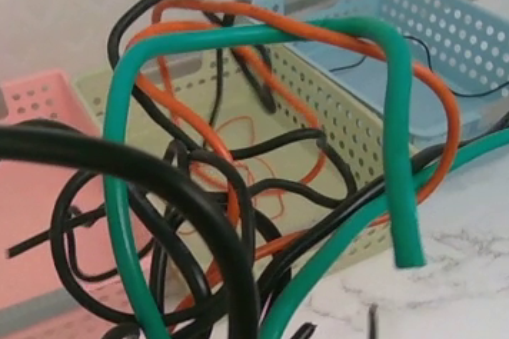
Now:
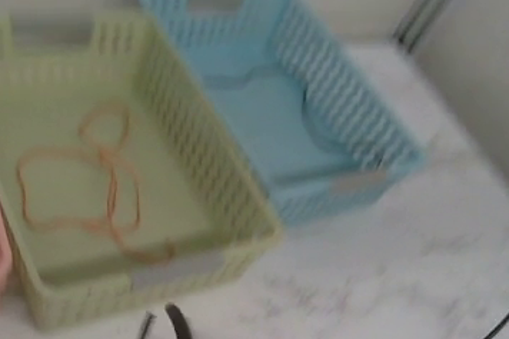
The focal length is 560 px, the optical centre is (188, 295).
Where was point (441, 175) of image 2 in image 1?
out of view
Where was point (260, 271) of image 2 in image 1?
[425, 229]
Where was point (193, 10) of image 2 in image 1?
[293, 12]
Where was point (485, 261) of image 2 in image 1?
out of view
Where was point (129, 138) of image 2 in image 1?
[257, 140]
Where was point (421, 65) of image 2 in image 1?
out of view
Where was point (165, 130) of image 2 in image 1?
[290, 124]
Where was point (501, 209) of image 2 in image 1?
out of view
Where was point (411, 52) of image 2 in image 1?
out of view
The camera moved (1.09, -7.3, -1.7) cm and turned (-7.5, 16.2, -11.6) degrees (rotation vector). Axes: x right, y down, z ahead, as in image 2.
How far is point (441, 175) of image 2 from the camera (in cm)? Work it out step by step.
In image 1: out of view, so can't triangulate
Estimated depth ≈ 70.4 cm
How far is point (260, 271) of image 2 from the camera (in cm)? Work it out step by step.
In image 1: (425, 229)
Lens distortion: small
Corrected for the turn = (425, 229) rotated by (7.5, -16.2, 11.6) degrees = (272, 192)
Shift in y = 192 - 271 = -79 px
Pixels from centre = 192 - 295 = -103 px
Depth = (focal length · move down - pixels from centre · move ahead) / shift = (560 · (-7.3) - (-103) · (-1.7)) / (-79) = (-4088 - 175.1) / (-79) = -4263.1 / (-79) = 54.0 cm
